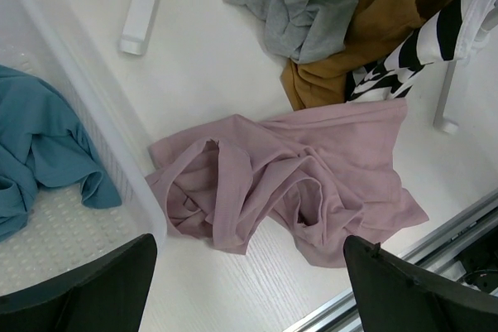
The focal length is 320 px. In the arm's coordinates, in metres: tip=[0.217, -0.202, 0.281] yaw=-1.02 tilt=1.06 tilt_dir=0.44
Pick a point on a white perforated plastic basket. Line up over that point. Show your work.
White perforated plastic basket: at (57, 238)
Where the gripper would land: (212, 252)
Offset right in the image ~ -0.184 m
Offset up in the image ~ 0.012 m
Image right, in the arm's axes = (cos(yaw), sin(yaw)) = (cos(-1.02), sin(-1.02)) = (0.523, -0.852)
Image up, in the arm's axes = (-sin(yaw), cos(yaw)) = (0.852, 0.523)
Move = offset right * image right + offset up * image up = -0.184 * (0.523, -0.852) + 0.012 * (0.852, 0.523) = (-0.086, 0.163) m
Goal = tip + move = (0.217, -0.202) + (-0.086, 0.163) = (0.131, -0.039) m
Length of the move = sqrt((-0.086)**2 + 0.163**2) = 0.184 m
Lined up before the move (within 0.02 m)? 0.184 >= 0.02, so no
